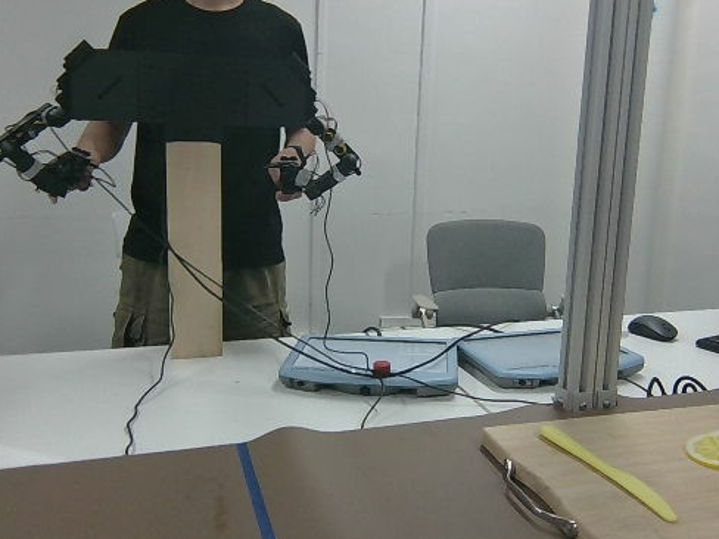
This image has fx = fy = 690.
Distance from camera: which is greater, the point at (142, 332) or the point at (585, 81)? The point at (142, 332)
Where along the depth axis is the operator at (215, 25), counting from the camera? 1.40 meters
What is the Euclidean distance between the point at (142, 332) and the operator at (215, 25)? 0.66 meters
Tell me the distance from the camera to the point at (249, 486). 0.63 meters
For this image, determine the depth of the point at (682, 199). 2.58 meters
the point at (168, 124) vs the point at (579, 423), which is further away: The point at (168, 124)
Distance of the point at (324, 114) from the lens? 1.24 meters
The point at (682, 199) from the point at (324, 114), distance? 1.86 meters
